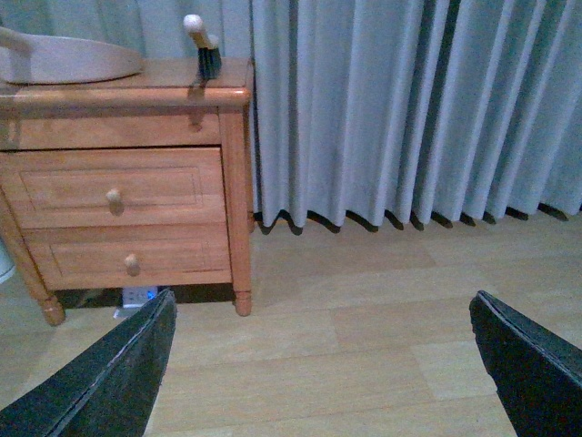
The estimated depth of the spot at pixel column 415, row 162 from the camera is ninety-five centimetres.
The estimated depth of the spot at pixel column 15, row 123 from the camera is fifty-seven centimetres.
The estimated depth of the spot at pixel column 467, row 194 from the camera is one hundred centimetres.
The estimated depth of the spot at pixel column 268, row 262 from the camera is one hundred five centimetres.
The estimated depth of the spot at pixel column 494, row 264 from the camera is one hundred five centimetres.
